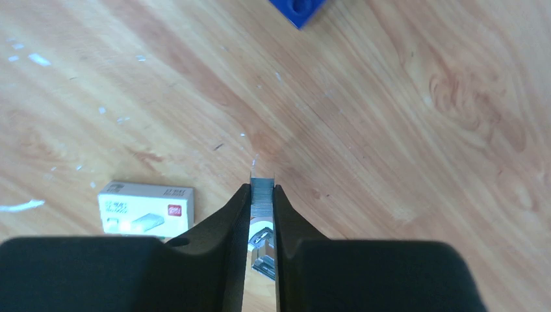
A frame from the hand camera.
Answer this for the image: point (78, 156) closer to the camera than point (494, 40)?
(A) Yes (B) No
B
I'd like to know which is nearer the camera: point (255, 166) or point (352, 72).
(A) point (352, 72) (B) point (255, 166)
A
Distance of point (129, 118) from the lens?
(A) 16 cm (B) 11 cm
A
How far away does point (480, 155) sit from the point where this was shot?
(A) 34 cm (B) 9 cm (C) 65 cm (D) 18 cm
D
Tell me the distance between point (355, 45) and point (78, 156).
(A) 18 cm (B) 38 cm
A
